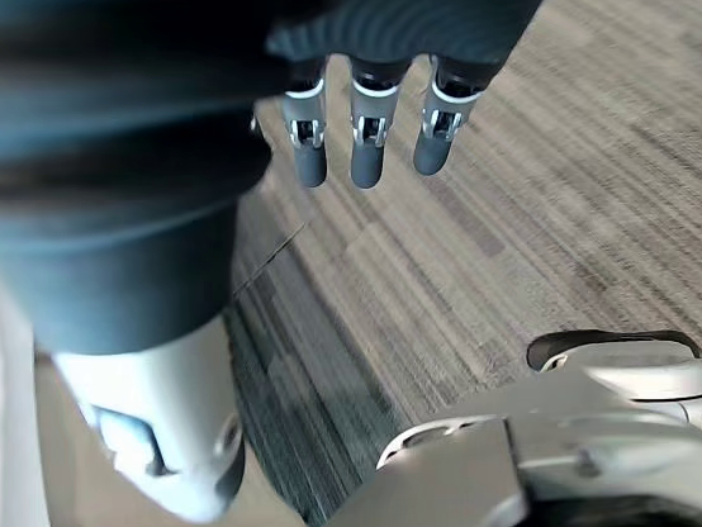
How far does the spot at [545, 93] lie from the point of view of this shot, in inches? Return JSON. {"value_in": 24.6}
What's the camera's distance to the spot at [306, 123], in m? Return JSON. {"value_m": 0.154}
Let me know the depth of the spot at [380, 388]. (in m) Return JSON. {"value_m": 0.670}
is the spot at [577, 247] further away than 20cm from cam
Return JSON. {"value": true}
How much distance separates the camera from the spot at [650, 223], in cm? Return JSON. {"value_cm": 51.0}
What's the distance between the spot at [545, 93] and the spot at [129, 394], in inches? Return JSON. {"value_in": 28.4}
